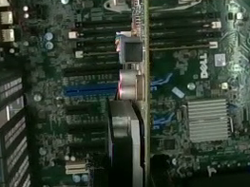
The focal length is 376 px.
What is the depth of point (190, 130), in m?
0.400
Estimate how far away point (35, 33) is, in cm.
39.5
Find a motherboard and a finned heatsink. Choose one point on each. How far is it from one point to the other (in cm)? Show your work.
Motherboard: pixel (222, 61), depth: about 40.0 cm
Finned heatsink: pixel (207, 120), depth: about 40.0 cm
Difference across the image: about 6.5 cm
Depth difference = 40.0 - 40.0 = 0.0 cm
Straight-line distance = sqrt(difference across the image^2 + depth difference^2) = sqrt(6.5^2 + 0.0^2) = 6.5 cm
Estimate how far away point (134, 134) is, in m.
0.139
